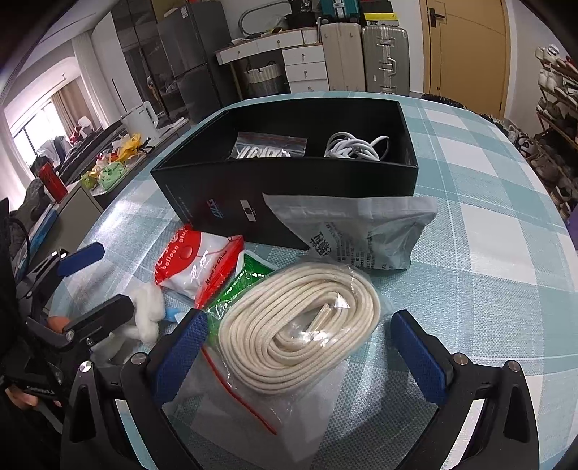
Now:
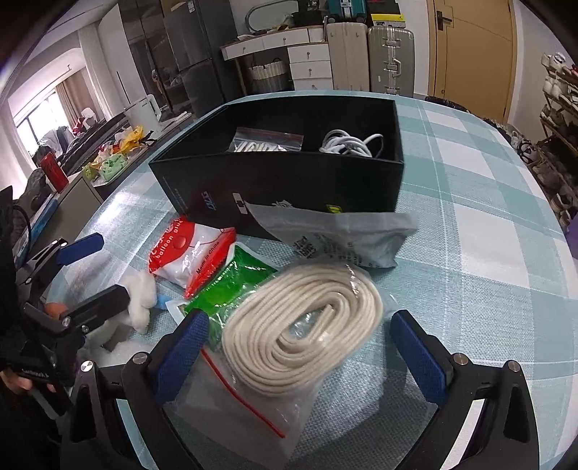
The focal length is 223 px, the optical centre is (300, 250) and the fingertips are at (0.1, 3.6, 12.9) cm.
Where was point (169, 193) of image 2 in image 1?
[173, 202]
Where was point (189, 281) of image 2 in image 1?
[198, 292]
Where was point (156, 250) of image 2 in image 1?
[161, 261]
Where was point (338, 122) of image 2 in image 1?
[342, 124]
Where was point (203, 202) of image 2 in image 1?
[208, 210]
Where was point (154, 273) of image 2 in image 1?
[160, 284]
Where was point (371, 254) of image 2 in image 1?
[386, 251]
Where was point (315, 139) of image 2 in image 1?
[319, 142]
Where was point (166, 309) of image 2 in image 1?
[175, 321]
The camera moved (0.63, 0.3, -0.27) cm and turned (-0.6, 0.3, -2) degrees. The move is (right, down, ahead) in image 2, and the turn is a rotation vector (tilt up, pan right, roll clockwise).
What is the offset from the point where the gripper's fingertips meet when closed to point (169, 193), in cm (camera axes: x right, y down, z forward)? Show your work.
Match in image 1: (173, 202)
Lens distortion: too large to triangulate
Estimated depth ~ 15.8 cm
Right of the camera ~ -10.9 cm
Down from the camera ~ -4.7 cm
Offset = (right, down, depth) - fingertips = (-10.9, -4.7, 15.8) - (0.1, 3.6, 12.9) = (-11.0, -8.3, 2.9) cm
Is that point where the fingertips would close? no
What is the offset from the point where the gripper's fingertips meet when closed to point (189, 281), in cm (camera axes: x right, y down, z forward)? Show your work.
Match in image 1: (198, 292)
Lens distortion: small
Corrected for the turn = (198, 292) rotated by (0.6, -0.3, 2) degrees = (195, 286)
Parallax in x = 195 - 189 = 6 px, too small to triangulate
Estimated depth ~ 13.3 cm
Right of the camera ~ -7.3 cm
Down from the camera ~ 2.0 cm
Offset = (right, down, depth) - fingertips = (-7.3, 2.0, 13.3) - (0.1, 3.6, 12.9) = (-7.4, -1.6, 0.4) cm
Is that point where the fingertips would close? no
